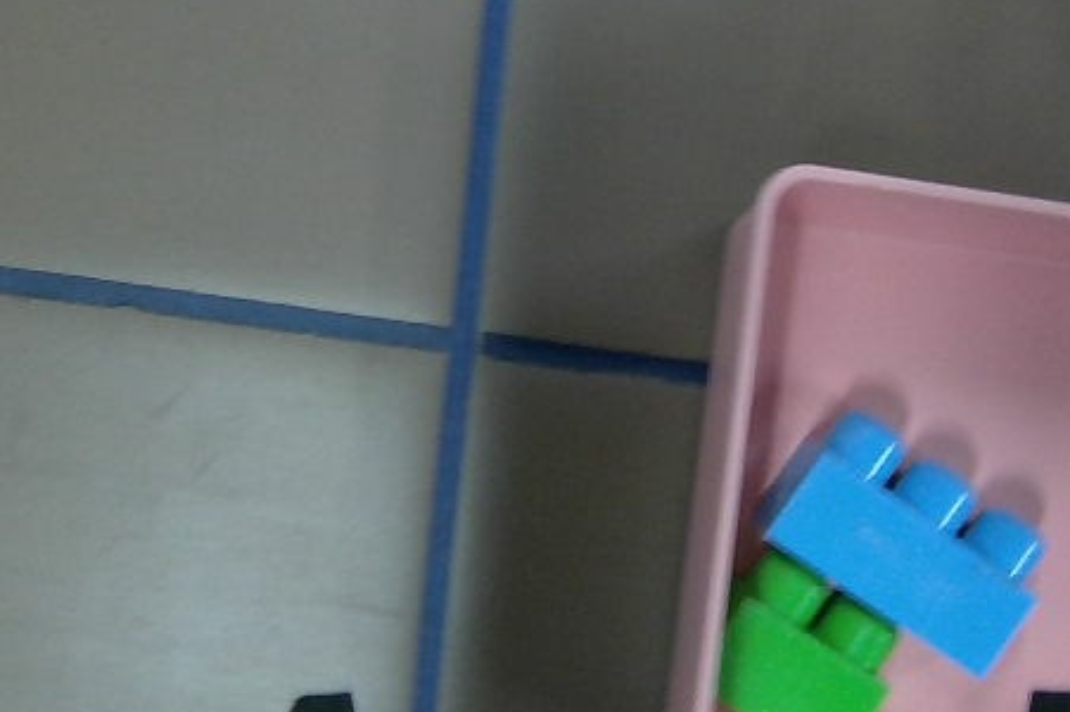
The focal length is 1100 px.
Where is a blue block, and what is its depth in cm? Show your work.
Pixel: (895, 549)
Edges: (806, 473), (1027, 617)
Span in pixels = sqrt((1027 - 806)**2 + (617 - 473)**2) = 264 px
Actual span ~ 9.6 cm
Depth = focal length * actual span / span in pixels = 1100 * 9.6 / 264 = 40.0 cm
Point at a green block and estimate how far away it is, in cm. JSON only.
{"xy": [784, 679], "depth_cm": 39.1}
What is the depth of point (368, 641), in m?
0.417
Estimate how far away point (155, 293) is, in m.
0.402
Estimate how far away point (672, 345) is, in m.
0.414
